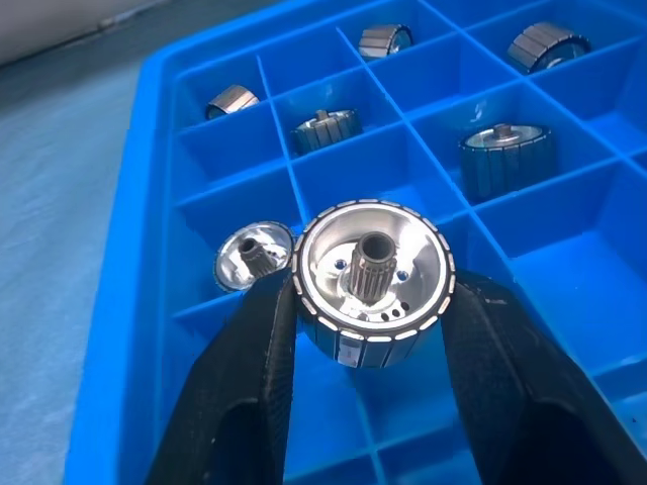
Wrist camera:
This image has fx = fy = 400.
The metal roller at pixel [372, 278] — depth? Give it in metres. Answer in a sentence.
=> The camera sees the metal roller at pixel [372, 278] at a depth of 0.093 m.
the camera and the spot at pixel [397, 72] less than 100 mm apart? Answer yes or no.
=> no
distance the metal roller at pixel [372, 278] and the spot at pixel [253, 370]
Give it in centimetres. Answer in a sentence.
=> The actual distance between the metal roller at pixel [372, 278] and the spot at pixel [253, 370] is close to 3.8 cm.
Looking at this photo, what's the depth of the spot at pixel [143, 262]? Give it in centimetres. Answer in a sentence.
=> The distance between the lens and the spot at pixel [143, 262] is 12.8 cm.
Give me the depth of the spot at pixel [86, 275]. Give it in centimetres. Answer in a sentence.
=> Measured from the camera, the spot at pixel [86, 275] is 22.3 cm away.
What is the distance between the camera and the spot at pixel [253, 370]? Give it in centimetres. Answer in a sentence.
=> Measured from the camera, the spot at pixel [253, 370] is 6.5 cm away.
